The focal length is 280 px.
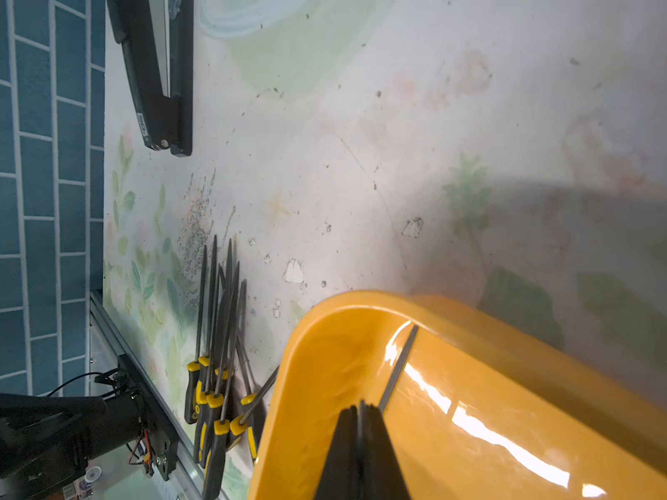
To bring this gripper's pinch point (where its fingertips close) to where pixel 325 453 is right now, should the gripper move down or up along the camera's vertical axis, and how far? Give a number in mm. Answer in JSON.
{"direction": "down", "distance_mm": 57}

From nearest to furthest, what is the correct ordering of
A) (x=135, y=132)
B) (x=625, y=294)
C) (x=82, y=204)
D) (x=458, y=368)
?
(x=625, y=294)
(x=458, y=368)
(x=135, y=132)
(x=82, y=204)

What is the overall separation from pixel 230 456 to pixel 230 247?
198 millimetres

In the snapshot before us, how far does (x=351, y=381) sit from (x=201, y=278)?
0.204 metres

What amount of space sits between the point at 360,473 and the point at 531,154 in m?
0.128

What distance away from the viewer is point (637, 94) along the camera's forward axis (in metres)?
0.095

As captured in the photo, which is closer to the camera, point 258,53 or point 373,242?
point 373,242

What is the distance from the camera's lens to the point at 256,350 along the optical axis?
0.248m

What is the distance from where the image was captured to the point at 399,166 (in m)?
0.154

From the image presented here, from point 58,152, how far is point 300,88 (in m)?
0.526

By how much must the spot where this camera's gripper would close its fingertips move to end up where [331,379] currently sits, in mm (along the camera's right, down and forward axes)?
(-8, 10, 51)

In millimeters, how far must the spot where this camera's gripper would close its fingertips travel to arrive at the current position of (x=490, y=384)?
74

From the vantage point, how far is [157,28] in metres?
0.272

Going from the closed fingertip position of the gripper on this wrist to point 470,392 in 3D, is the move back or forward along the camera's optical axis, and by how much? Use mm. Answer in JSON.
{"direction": "forward", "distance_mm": 38}

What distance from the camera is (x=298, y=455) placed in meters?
0.145

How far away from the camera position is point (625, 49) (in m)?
0.097

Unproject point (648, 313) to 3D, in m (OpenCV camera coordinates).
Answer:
(0.115, 0.022, 0.094)

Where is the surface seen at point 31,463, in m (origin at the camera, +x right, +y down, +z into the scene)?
(-0.304, 0.202, 0.300)

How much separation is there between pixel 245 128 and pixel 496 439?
26.0 centimetres

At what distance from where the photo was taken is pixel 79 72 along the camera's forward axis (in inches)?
19.48

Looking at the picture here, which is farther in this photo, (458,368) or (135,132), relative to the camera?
(135,132)

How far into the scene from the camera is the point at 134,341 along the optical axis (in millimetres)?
438

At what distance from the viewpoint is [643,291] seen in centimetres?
9.5

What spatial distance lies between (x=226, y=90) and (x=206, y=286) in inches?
6.84

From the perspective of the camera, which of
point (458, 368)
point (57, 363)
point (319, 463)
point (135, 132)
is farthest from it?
point (57, 363)

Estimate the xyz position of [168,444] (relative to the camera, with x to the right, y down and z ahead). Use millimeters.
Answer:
(-201, 223, 353)

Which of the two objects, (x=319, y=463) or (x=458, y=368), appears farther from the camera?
(x=319, y=463)
